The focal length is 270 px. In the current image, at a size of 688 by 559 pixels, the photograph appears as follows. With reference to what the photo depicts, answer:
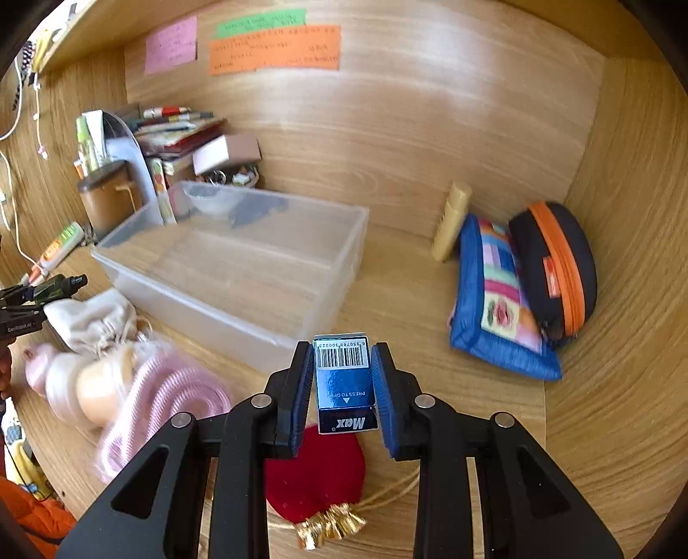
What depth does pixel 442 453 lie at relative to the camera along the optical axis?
0.054 m

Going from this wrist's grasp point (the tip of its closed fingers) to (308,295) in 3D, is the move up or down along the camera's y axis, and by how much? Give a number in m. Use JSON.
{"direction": "up", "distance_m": 0.026}

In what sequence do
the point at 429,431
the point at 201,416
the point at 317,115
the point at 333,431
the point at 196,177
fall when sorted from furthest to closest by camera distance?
1. the point at 196,177
2. the point at 317,115
3. the point at 201,416
4. the point at 333,431
5. the point at 429,431

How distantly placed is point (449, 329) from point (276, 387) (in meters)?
0.213

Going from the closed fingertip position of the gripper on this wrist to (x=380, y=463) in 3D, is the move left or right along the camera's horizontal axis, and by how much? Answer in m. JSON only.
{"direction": "right", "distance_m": 0.029}

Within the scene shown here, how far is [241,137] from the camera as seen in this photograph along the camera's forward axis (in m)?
0.307

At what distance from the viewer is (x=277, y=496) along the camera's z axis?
0.121 metres

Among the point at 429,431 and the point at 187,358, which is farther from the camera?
the point at 187,358

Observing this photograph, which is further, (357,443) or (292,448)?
(357,443)

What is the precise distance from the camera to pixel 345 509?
122 millimetres

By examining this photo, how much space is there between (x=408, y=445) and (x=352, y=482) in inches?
4.34

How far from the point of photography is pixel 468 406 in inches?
7.63

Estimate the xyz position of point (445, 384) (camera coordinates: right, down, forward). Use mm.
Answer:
(93, 87, 210)

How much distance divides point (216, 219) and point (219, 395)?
24.8cm

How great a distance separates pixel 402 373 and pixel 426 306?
0.626ft

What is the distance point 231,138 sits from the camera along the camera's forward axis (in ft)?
0.948

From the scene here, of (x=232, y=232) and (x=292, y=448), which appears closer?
(x=292, y=448)

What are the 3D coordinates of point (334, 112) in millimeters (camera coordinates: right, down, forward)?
(-7, -218, 283)

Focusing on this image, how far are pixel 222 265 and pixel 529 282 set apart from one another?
0.322m

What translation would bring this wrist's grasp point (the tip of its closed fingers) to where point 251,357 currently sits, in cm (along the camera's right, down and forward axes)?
(-6.7, 1.7, 5.7)

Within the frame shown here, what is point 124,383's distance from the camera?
0.396ft

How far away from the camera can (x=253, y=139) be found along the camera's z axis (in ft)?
1.078

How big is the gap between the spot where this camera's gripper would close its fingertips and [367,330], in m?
0.120

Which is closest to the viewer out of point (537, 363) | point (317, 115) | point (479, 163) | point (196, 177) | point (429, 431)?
point (429, 431)

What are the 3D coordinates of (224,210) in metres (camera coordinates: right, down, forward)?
(-0.146, -0.094, 0.305)

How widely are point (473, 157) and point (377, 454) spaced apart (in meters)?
0.324

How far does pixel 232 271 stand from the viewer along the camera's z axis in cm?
28.4
